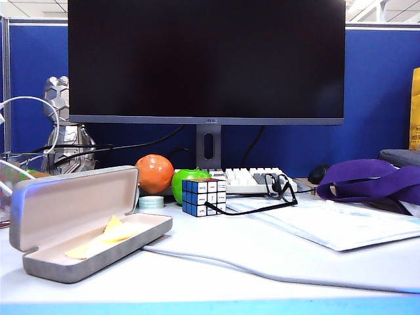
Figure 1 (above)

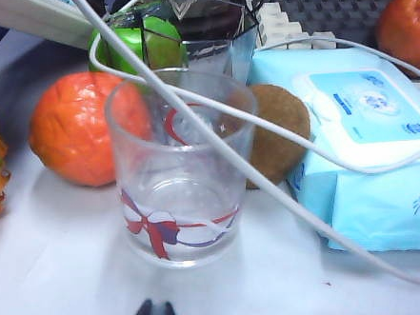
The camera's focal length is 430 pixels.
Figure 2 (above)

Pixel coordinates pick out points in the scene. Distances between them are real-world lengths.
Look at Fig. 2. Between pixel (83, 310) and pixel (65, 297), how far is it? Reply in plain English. In the real scene, pixel (65, 297) and pixel (83, 310) are separated by 0.6 inches, point to point.
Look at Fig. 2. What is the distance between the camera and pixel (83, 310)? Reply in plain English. Seen from the camera, pixel (83, 310) lies at a depth of 9.1 inches.
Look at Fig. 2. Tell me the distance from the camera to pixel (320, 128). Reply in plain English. Pixel (320, 128) has a depth from the camera of 11.4 inches.
